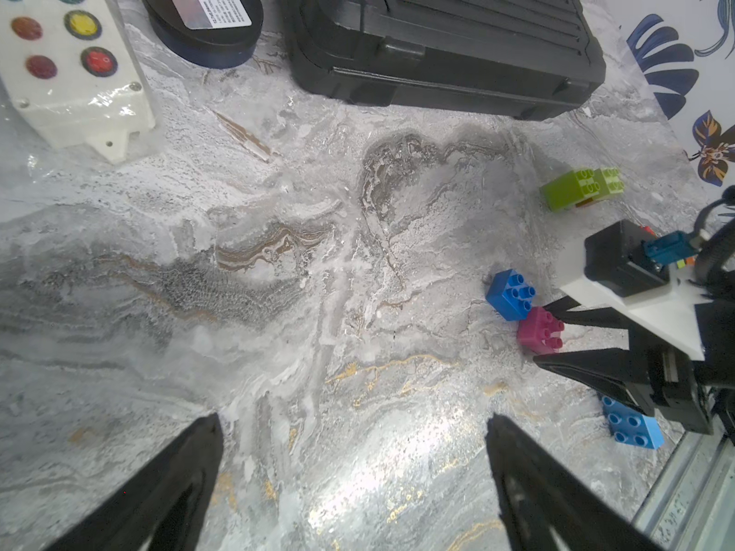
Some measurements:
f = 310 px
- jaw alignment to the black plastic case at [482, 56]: Right by 11 cm / up by 11 cm.
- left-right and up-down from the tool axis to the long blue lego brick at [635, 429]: Right by 26 cm / down by 18 cm.
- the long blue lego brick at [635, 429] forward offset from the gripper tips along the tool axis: 13 cm.
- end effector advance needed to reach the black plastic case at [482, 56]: 24 cm.
